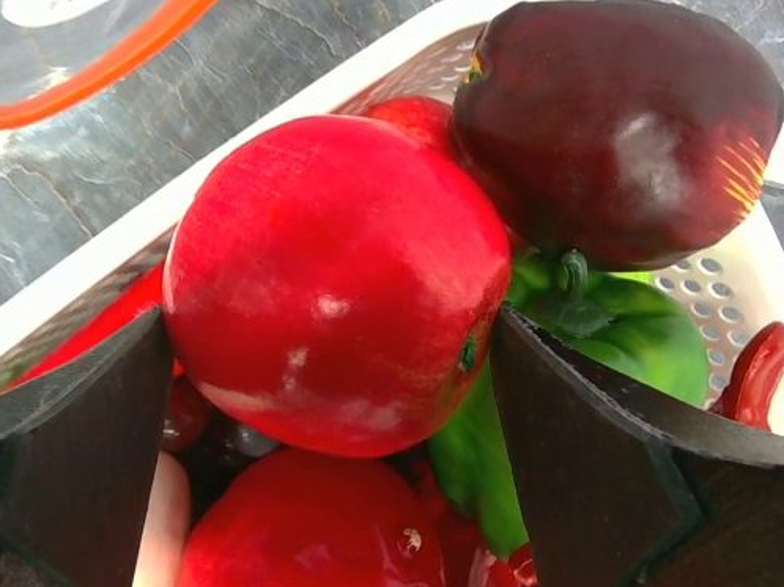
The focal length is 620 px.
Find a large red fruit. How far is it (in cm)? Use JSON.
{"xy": [337, 265], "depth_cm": 12.0}
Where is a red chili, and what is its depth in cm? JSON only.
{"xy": [761, 364], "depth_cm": 19.1}
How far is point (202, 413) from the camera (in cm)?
19.3
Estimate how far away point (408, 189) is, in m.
0.127
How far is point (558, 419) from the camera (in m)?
0.103
